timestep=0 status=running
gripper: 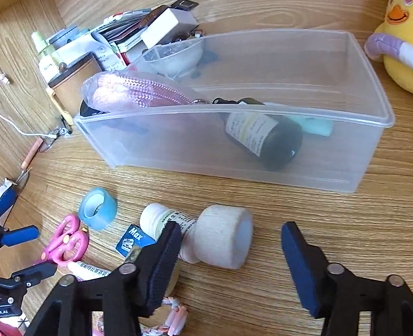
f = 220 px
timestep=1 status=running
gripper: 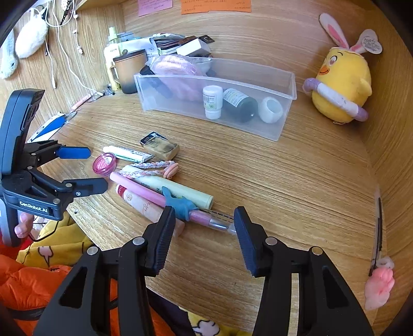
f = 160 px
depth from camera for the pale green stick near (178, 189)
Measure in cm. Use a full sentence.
The scene depth at the pale green stick near (178, 189) is 14.3 centimetres.
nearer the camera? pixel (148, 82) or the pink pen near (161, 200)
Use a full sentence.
Between pixel (148, 82) and the pink pen near (161, 200), the one more in the foreground is the pink pen near (161, 200).
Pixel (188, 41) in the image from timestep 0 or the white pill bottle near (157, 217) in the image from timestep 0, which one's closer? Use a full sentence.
Measured from the camera, the closer of the white pill bottle near (157, 217) in the image from timestep 0 and pixel (188, 41) in the image from timestep 0 is the white pill bottle near (157, 217) in the image from timestep 0.
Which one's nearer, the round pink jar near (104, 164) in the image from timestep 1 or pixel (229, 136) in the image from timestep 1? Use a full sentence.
Weighing the round pink jar near (104, 164) in the image from timestep 1 against pixel (229, 136) in the image from timestep 1 for camera distance, the nearer is the round pink jar near (104, 164) in the image from timestep 1.
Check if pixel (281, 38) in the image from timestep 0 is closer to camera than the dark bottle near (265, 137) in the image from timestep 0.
nope
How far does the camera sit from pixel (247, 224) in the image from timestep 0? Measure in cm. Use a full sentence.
Pixel (247, 224) in the image from timestep 0 lies at roughly 12.3 centimetres from the camera.
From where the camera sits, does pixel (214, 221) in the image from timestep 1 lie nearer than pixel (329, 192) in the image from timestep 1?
yep
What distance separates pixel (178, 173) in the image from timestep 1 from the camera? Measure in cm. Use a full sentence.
Relative to the camera, pixel (178, 173) in the image from timestep 1 sits at a depth of 17.8 centimetres.
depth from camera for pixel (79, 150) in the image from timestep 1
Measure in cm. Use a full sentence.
The distance from the camera to pixel (79, 150) in the image from timestep 1 is 19.1 centimetres.
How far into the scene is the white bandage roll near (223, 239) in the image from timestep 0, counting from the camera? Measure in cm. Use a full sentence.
The picture puts the white bandage roll near (223, 239) in the image from timestep 0 at a depth of 11.0 centimetres.
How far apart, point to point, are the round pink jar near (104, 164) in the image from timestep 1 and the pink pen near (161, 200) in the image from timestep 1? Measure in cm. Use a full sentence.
As the crow flies, the round pink jar near (104, 164) in the image from timestep 1 to the pink pen near (161, 200) in the image from timestep 1 is 10.8 centimetres.
